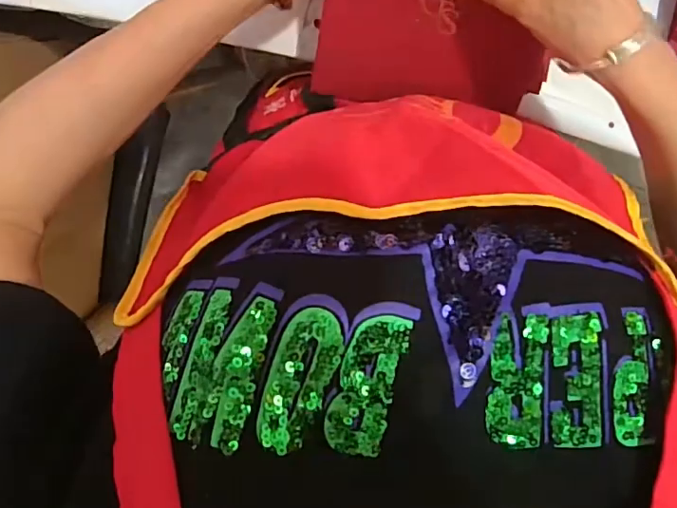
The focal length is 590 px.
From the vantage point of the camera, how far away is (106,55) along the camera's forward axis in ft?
0.830

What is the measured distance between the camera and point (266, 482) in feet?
0.505

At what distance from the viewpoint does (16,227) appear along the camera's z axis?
250mm

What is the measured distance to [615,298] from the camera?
0.587ft

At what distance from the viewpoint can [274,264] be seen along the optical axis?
7.07 inches

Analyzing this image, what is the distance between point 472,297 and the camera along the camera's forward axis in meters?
0.183

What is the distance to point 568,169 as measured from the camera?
29.7 centimetres

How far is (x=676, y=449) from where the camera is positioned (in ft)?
0.501

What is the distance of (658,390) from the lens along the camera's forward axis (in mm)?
169

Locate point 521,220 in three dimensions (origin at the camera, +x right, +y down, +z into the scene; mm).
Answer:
(63, -11, 196)
